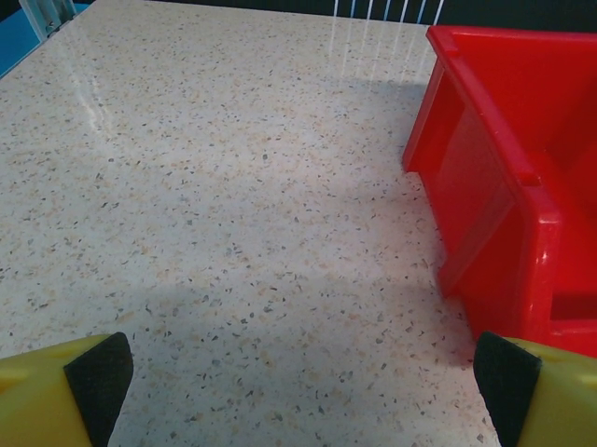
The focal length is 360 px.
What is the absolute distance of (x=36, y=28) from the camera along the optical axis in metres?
0.391

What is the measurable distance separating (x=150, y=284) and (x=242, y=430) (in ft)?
0.267

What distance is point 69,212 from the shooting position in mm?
204

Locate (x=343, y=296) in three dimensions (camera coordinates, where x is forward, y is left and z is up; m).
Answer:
(0.179, -0.022, -0.036)

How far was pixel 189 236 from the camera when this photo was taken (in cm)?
19.8

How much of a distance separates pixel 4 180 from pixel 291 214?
0.578 feet

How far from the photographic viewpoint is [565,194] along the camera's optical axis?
8.94 inches

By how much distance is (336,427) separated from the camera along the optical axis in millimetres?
141

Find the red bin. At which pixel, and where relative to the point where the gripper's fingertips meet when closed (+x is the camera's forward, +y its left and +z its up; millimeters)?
(504, 186), offset (40, -75, 48)

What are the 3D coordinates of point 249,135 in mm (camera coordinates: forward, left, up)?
(257, 35, 62)

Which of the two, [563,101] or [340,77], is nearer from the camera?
[563,101]

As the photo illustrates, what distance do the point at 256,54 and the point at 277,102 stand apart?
0.083 meters

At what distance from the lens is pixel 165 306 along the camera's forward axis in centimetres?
17.1

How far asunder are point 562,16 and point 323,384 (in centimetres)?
45.7

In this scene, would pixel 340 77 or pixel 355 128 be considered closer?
pixel 355 128

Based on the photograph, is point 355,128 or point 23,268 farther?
point 355,128

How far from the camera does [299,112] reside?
278mm

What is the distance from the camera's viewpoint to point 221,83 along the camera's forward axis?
29.9cm
